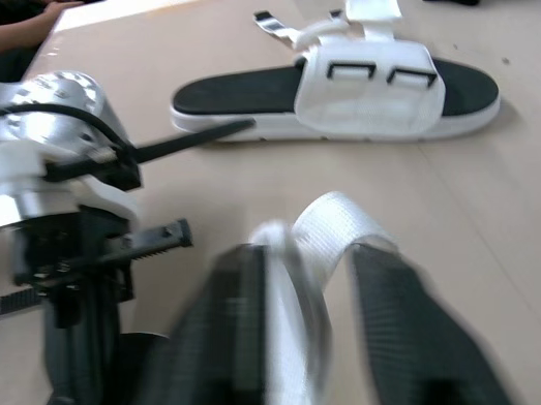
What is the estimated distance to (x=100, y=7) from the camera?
2.250 feet

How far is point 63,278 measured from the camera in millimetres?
182

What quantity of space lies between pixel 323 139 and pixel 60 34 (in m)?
0.501

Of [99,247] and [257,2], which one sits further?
[257,2]

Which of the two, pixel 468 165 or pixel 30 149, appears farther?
pixel 468 165

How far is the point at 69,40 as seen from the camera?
58.9cm

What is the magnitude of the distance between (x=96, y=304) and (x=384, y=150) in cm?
23.9

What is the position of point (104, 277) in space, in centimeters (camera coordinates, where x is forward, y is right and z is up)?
(19.9, -8.3, -3.8)

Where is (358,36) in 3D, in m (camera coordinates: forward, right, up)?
(0.382, 0.082, 0.155)

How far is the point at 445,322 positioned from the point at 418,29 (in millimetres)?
493

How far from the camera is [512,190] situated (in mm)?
281

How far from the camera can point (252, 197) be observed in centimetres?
30.2

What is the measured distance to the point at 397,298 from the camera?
2.84 inches

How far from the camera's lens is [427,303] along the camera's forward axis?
72 millimetres

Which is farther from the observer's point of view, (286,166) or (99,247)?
(286,166)

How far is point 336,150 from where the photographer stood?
13.04 inches

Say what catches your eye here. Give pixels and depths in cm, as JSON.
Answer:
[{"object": "strap", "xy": [325, 220], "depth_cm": 10.2}]

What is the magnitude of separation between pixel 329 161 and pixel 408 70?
87mm
